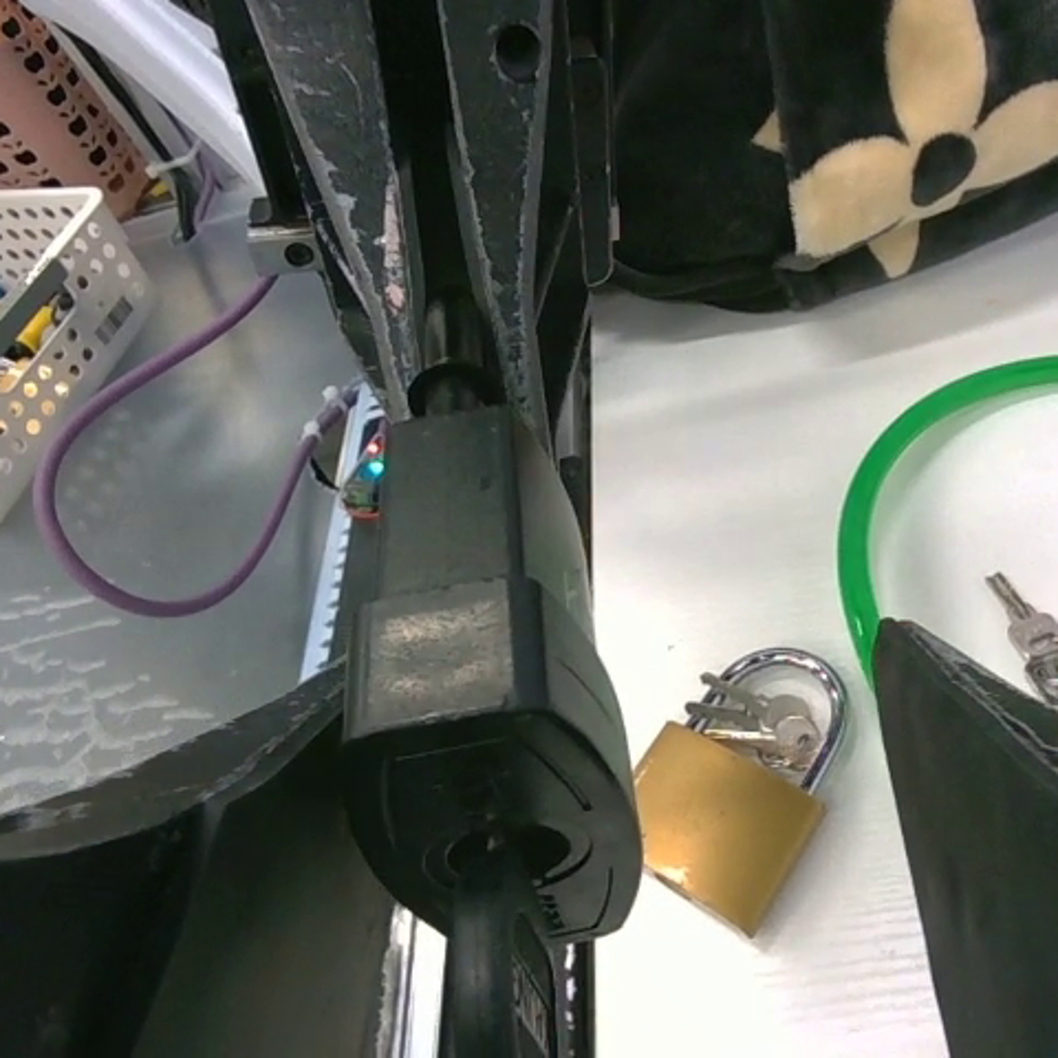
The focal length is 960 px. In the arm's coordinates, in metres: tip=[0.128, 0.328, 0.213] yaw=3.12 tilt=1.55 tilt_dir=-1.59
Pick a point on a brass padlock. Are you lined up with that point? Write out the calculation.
Brass padlock: at (728, 814)
Spot straight below the gripper: (799, 962)
Error right in the image ≈ -0.019 m
Error up in the image ≈ 0.046 m
Image right, in the arm's axes = (cos(yaw), sin(yaw)) = (cos(3.12), sin(3.12)) = (-1.000, 0.022)
Image up, in the arm's axes = (-sin(yaw), cos(yaw)) = (-0.022, -1.000)
Move = error right * image right + error up * image up = -0.019 * (-1.000, 0.022) + 0.046 * (-0.022, -1.000) = (0.018, -0.046) m
Goal = tip + move = (0.128, 0.328) + (0.018, -0.046) = (0.146, 0.282) m
Length of the move = sqrt(0.018^2 + (-0.046)^2) = 0.049 m
Lined up (within 0.02 m)? 0.049 >= 0.02, so no
